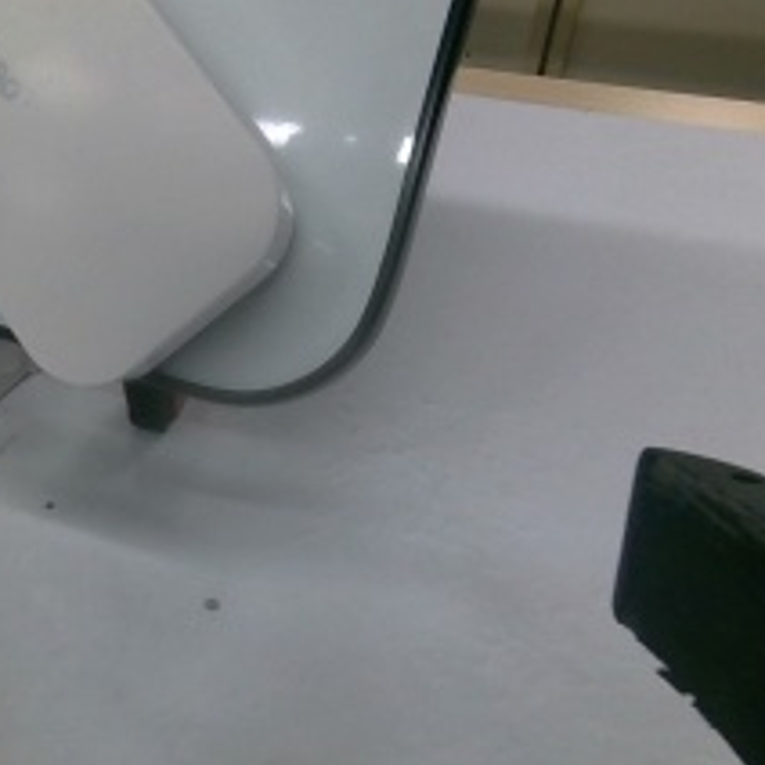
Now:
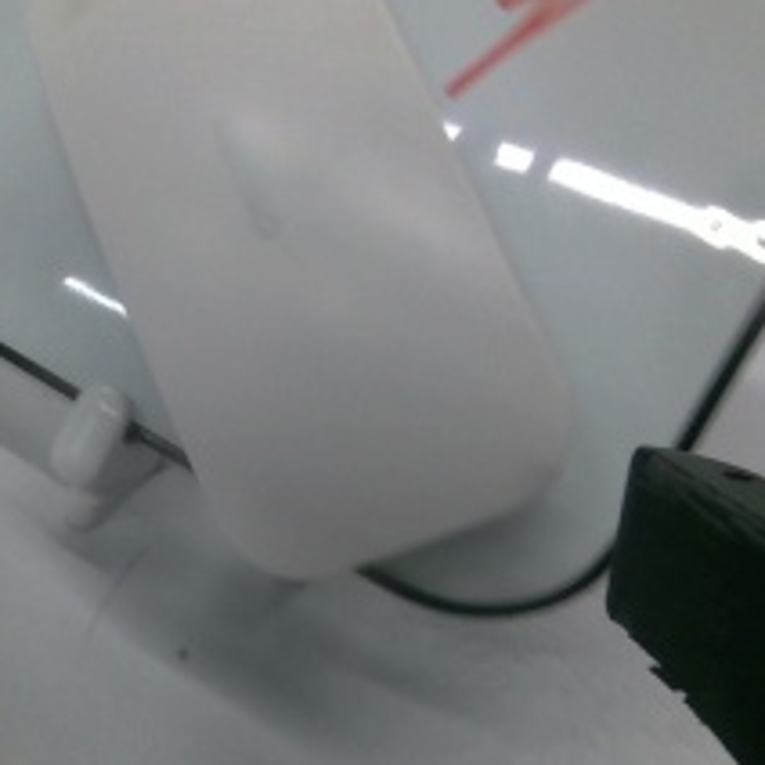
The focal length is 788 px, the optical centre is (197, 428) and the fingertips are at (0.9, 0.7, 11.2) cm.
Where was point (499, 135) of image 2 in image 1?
out of view
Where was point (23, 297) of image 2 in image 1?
out of view
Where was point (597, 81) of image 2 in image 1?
out of view
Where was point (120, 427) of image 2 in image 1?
out of view
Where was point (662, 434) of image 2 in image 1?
[383, 190]
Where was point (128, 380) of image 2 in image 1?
out of view
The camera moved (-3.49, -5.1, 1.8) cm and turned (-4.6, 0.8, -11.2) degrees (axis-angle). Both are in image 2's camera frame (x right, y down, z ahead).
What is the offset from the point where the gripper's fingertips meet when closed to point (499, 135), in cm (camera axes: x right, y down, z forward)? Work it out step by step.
Same point in image 1: out of view, so can't triangulate
Depth ≈ 13.7 cm
Right of the camera = (x − centre x) × depth ÷ focal length = (499 − 197) × 13.7 ÷ 788 = 5.3 cm
Down from the camera = (y − centre y) × depth ÷ focal length = (135 − 428) × 13.7 ÷ 788 = -5.1 cm
From the fingertips = (right, down, depth) − fingertips = (5.3, -5.1, 13.7) − (0.9, 0.7, 11.2) = (4.4, -5.8, 2.5) cm
Would the fingertips close on that exact spot? no
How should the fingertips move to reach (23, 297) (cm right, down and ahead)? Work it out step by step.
Same point in image 1: out of view, so can't triangulate
Depth ≈ 18.1 cm
Right of the camera = (x − centre x) × depth ÷ focal length = (23 − 197) × 18.1 ÷ 788 = -4.0 cm
Down from the camera = (y − centre y) × depth ÷ focal length = (297 − 428) × 18.1 ÷ 788 = -3.0 cm
From the fingertips = (right, down, depth) − fingertips = (-4.0, -3.0, 18.1) − (0.9, 0.7, 11.2) = (-4.9, -3.7, 6.9) cm
Would the fingertips close on that exact spot? no
